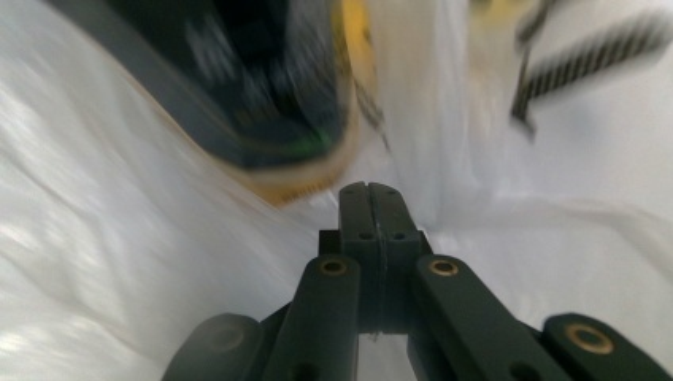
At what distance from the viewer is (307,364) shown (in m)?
0.048

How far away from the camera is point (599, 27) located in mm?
143

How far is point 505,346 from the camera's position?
50mm

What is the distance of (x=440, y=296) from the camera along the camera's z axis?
6.2 centimetres
